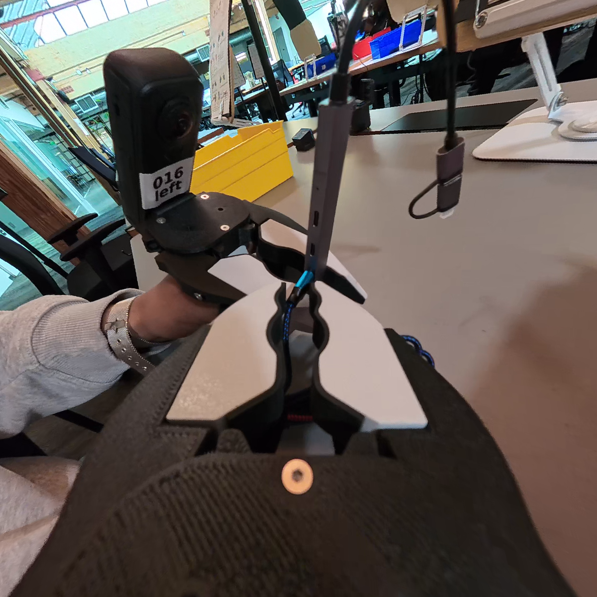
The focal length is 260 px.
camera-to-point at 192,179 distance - 445 mm
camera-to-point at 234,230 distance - 178 mm
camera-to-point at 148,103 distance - 119 mm
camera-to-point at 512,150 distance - 329 mm
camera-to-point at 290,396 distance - 195 mm
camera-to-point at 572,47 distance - 2365 mm
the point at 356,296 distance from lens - 168 mm
